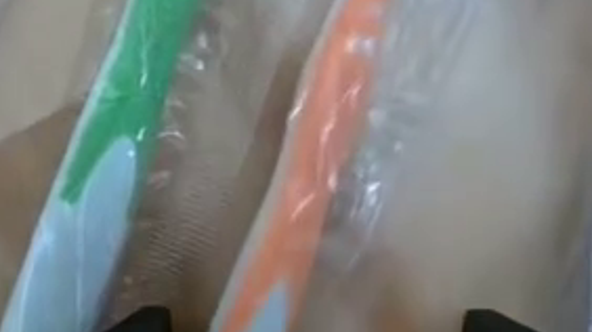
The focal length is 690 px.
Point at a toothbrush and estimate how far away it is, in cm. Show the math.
Pixel: (49, 322)
Edges: (84, 112), (153, 137)
Size in pixels = sqrt((153 - 84)^2 + (137 - 112)^2) = 73 px
Physical size: about 1.0 cm
Depth = focal length * physical size / size in pixels = 690 * 1.0 / 73 = 9.5 cm
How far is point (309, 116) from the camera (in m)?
0.098
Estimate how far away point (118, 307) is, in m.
0.101
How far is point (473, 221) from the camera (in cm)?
10.4
